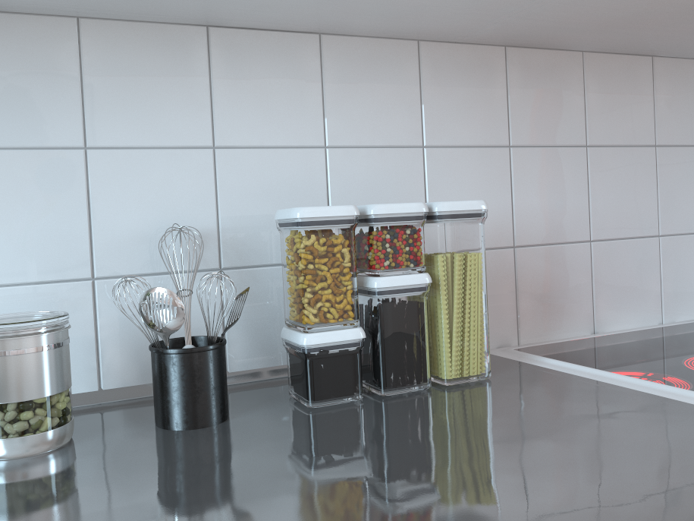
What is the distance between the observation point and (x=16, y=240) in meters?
0.90

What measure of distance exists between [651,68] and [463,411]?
0.94 metres

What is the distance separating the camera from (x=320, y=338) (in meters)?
0.87

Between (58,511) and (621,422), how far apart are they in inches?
23.1

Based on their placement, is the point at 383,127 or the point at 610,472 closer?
the point at 610,472

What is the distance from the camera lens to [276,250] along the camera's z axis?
1.06m

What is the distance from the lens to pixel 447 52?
1.19m

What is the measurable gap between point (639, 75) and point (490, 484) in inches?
42.6

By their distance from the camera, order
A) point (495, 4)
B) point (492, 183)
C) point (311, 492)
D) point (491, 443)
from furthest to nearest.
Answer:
point (492, 183) → point (495, 4) → point (491, 443) → point (311, 492)

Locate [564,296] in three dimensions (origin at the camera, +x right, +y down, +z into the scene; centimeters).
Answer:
(42, 7, 132)

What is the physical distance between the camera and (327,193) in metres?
1.10

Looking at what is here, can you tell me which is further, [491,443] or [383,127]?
[383,127]

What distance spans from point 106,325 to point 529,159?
0.81m

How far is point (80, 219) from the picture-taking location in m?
0.94

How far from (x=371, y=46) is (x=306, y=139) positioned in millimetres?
201

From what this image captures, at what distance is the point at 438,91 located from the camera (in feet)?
3.89

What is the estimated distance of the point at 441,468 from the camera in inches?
25.5

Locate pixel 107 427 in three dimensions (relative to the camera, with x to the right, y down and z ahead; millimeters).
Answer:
(-296, 207, 823)

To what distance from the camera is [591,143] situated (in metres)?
1.34

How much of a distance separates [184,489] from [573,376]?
1.98ft

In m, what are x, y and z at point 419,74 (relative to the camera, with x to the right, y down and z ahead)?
(0.13, -0.32, 1.17)

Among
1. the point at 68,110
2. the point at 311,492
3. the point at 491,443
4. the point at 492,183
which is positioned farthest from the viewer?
the point at 492,183

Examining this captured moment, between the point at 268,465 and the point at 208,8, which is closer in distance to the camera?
the point at 268,465
